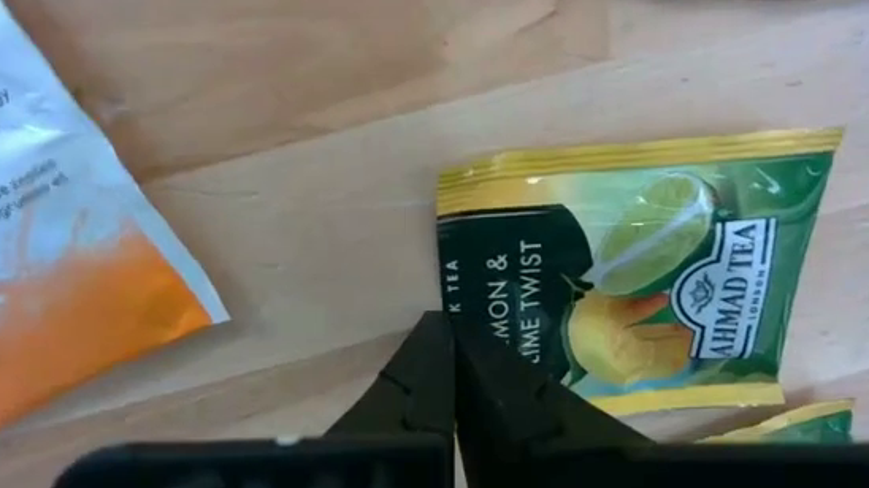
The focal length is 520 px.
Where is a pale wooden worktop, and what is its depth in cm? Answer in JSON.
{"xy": [308, 51], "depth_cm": 8.4}
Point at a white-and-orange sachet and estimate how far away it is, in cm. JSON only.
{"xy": [7, 257], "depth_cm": 8.6}
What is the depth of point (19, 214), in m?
0.084
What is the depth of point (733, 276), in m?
0.105
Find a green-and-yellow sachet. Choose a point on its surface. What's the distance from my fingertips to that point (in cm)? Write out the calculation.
Where the fingertips would meet: at (456, 335), depth ≈ 11.0 cm
Green-and-yellow sachet: at (643, 273), depth ≈ 10.3 cm
Forward = object depth - fingertip depth = 10.3 - 11.0 = -0.7 cm
Right of the fingertips ≈ 3.7 cm
Down from the fingertips ≈ -1.3 cm
Total distance = sqrt(forward^2 + right^2 + down^2) = sqrt((-0.7)^2 + 3.7^2 + (-1.3)^2) = 4.0 cm
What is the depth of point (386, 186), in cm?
9.3
